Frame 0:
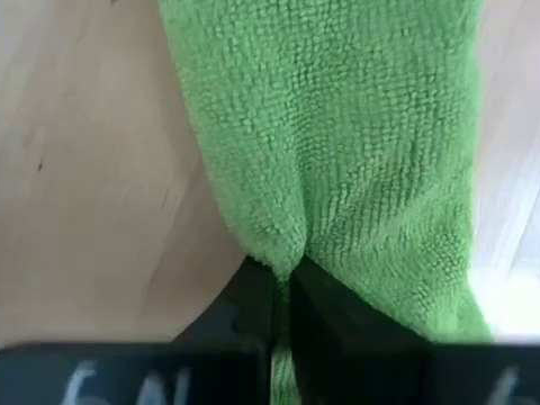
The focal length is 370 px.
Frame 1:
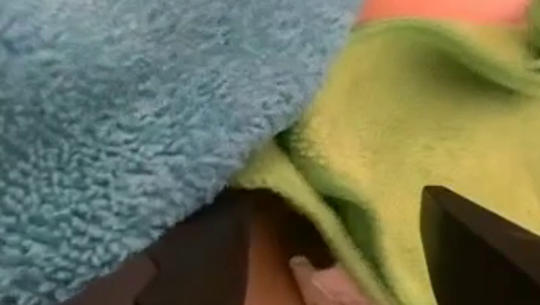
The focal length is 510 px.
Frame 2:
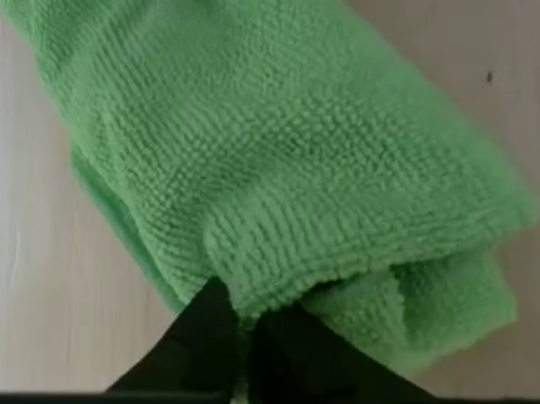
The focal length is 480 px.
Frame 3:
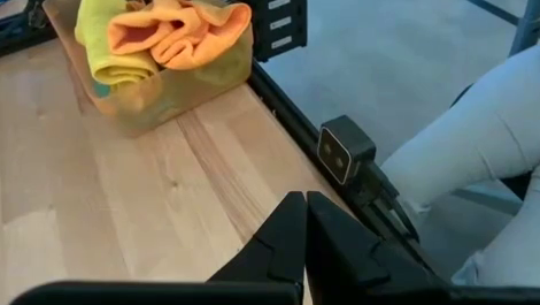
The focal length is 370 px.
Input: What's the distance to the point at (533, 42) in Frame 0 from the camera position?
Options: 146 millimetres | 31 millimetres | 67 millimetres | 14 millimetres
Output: 146 millimetres
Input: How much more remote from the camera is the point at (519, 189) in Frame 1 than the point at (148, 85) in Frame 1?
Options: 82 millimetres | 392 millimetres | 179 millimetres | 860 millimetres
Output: 82 millimetres
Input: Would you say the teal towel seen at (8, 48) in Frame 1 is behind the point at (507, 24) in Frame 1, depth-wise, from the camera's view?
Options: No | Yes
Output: No
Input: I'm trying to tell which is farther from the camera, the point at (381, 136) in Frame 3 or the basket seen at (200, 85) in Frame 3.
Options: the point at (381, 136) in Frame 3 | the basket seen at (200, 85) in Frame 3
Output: the point at (381, 136) in Frame 3
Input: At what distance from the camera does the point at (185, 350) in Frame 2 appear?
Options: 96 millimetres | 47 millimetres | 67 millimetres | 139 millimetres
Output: 67 millimetres
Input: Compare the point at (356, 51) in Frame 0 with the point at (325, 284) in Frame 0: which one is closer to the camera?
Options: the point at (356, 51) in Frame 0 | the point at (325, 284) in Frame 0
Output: the point at (325, 284) in Frame 0
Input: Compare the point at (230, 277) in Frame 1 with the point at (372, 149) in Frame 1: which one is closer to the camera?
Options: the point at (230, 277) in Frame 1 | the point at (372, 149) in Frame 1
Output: the point at (230, 277) in Frame 1
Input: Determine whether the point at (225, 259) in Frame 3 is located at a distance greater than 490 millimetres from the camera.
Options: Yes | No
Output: No
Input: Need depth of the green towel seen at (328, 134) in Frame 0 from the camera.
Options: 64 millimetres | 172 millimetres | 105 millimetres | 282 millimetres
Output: 105 millimetres
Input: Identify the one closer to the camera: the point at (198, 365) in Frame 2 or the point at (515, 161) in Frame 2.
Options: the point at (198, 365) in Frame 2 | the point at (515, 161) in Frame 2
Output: the point at (198, 365) in Frame 2
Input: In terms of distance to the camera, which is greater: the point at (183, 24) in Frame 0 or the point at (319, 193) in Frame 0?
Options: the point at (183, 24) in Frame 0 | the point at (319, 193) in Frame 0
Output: the point at (319, 193) in Frame 0
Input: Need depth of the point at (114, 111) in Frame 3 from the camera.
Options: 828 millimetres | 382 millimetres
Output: 382 millimetres
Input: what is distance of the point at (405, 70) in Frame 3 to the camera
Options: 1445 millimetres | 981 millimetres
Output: 1445 millimetres
